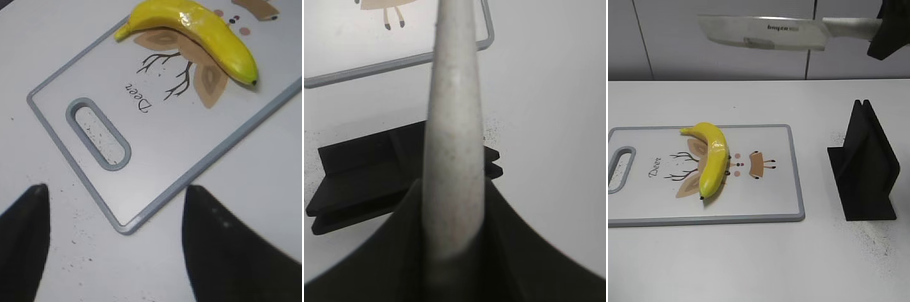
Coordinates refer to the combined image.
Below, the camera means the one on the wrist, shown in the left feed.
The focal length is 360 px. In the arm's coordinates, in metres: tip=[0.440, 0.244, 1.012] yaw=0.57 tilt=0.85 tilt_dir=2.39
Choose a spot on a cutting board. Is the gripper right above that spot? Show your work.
Cutting board: at (252, 107)
Where the gripper would land: (184, 266)
Gap right in the image ≈ 0.084 m
Gap up in the image ≈ 0.151 m
Image right, in the arm's axes = (cos(yaw), sin(yaw)) = (cos(0.57), sin(0.57)) = (0.842, 0.540)
Image up, in the arm's axes = (-sin(yaw), cos(yaw)) = (-0.540, 0.842)
Move = gap right × image right + gap up × image up = 0.084 × (0.842, 0.540) + 0.151 × (-0.540, 0.842) = (-0.011, 0.173) m
Target = tip + move = (0.440, 0.244) + (-0.011, 0.173) = (0.429, 0.417) m
Distance to move = √((-0.011)² + 0.173²) = 0.173 m
Lined up (within 0.02 m)? 0.173 ≥ 0.02, so no
